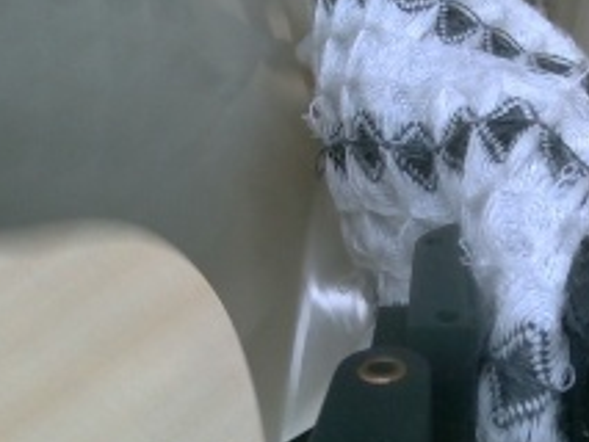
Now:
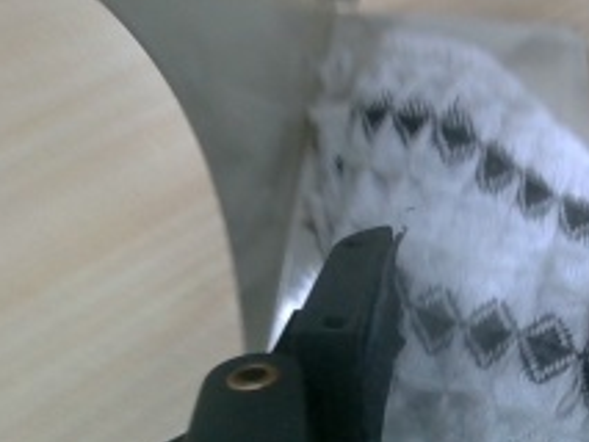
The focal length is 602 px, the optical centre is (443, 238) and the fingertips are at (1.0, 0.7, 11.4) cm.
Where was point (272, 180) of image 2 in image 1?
[272, 262]
